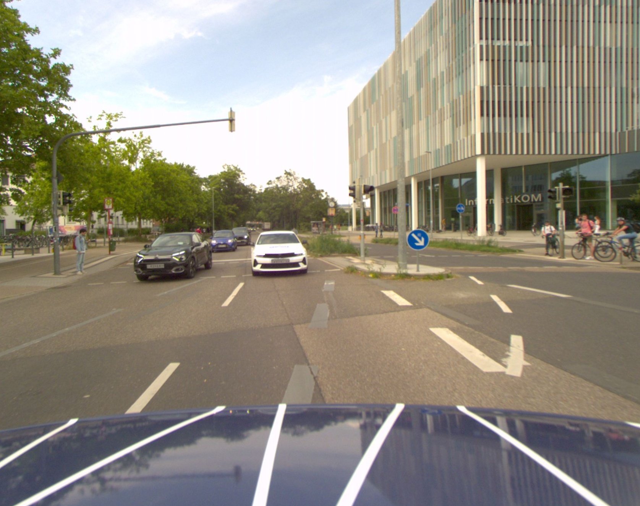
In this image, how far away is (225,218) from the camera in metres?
60.5

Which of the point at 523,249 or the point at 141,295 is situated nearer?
the point at 141,295

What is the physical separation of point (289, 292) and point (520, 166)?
46039 mm

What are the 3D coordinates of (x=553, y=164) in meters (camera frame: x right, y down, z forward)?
(27.88, -10.91, 44.98)

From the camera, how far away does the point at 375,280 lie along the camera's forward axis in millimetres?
9951

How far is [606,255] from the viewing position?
14.8 metres

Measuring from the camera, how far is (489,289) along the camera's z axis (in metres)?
9.03

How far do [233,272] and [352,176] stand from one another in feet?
217

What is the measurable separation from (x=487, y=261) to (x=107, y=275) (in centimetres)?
1608

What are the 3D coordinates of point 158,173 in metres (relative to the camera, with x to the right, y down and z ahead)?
(-17.66, -8.58, 35.54)

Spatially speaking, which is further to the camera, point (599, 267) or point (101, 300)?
point (599, 267)

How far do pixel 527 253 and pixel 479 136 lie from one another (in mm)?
20902

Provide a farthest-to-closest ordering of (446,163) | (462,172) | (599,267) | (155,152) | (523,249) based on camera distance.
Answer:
(462,172)
(446,163)
(155,152)
(523,249)
(599,267)

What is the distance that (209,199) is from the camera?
6507cm

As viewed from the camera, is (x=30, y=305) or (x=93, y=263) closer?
(x=30, y=305)

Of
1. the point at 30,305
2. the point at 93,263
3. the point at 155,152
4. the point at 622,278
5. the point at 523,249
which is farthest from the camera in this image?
the point at 155,152

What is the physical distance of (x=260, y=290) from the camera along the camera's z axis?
30.1ft

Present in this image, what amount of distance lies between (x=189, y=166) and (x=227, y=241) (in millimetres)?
47624

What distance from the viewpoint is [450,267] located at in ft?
44.9

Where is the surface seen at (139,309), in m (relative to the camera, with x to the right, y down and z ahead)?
(-3.97, 1.23, 7.29)

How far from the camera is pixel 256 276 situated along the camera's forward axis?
1077 centimetres

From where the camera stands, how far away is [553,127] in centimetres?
3688

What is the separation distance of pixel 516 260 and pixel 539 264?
1.74m
